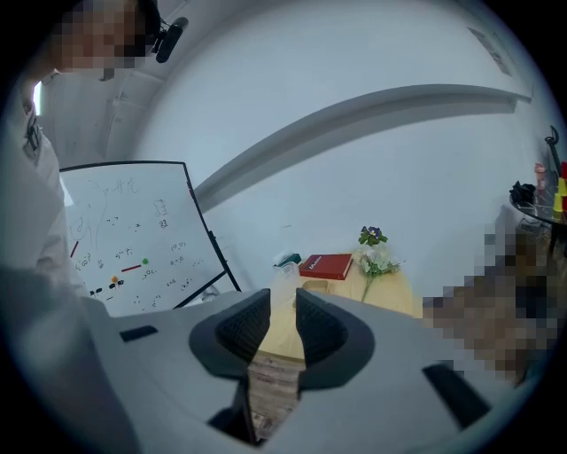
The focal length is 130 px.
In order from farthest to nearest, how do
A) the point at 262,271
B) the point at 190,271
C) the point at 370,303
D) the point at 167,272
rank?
the point at 262,271, the point at 190,271, the point at 167,272, the point at 370,303

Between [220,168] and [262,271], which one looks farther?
[262,271]

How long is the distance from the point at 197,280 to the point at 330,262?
2.513 ft

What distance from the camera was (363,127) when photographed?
1.846 feet

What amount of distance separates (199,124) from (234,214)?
0.702 meters

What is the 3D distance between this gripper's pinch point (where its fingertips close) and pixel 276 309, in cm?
47.7

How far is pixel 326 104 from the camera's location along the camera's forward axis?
468mm

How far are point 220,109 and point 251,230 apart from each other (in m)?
0.837

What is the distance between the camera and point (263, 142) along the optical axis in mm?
634

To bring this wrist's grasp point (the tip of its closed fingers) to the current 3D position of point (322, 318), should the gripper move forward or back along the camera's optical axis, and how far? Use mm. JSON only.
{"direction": "back", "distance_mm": 31}

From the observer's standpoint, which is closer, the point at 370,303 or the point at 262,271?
the point at 370,303

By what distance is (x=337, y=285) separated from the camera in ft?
1.630

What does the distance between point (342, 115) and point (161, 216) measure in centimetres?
114.2

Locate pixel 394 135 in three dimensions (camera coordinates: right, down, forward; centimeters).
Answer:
(59.9, -48.5, 51.7)

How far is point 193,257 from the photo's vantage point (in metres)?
0.723

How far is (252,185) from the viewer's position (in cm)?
84.7

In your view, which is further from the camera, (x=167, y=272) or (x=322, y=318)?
(x=167, y=272)

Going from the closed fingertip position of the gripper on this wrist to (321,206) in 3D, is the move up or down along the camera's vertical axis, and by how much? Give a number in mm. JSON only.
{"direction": "up", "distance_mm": 161}

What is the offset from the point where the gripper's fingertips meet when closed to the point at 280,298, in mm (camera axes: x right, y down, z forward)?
(-7, 271, 444)

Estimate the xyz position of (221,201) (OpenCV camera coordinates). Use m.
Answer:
(-0.478, -0.179, 0.966)

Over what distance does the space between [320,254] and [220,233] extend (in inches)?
31.77

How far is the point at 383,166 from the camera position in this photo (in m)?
0.584

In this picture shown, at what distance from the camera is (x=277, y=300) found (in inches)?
21.42

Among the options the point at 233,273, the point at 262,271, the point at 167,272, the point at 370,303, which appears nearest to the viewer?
the point at 370,303

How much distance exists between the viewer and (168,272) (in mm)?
565

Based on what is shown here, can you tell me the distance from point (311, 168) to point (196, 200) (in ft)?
2.620

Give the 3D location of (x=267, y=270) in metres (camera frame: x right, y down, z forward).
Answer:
(-0.125, 0.348, 0.985)
